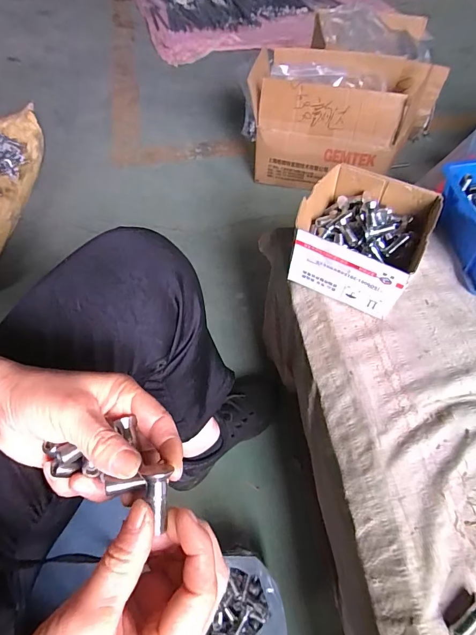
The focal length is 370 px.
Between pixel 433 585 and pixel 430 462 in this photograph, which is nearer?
pixel 433 585

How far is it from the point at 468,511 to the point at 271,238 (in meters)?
0.410

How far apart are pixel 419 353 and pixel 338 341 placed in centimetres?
9.1

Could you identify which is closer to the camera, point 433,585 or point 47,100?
point 433,585

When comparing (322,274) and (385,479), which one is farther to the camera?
(322,274)

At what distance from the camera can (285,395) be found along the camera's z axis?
678 mm

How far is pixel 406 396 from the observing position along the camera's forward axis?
38.8cm

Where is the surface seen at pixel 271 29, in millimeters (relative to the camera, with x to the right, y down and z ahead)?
(169, -1454, 1890)

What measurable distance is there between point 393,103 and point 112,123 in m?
0.933

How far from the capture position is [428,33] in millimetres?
1728

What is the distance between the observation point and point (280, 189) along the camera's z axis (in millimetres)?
1086

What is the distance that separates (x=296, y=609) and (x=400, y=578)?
331 millimetres

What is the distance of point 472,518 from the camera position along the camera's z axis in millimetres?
324

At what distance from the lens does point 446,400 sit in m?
0.391

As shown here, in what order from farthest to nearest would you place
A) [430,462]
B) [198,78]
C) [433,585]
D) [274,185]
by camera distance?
[198,78]
[274,185]
[430,462]
[433,585]

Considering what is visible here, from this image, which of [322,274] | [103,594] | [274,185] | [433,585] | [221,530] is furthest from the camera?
[274,185]

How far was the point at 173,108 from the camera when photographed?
59.68 inches

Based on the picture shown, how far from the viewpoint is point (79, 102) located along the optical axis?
137.6cm

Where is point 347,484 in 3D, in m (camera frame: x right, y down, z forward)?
(0.103, 0.157, 0.353)

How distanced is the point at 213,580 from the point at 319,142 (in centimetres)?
100.0

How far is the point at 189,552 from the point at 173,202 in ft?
3.350

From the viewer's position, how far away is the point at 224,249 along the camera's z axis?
3.196 feet

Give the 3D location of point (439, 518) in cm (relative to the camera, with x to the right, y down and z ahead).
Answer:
(17.1, 17.1, 31.8)
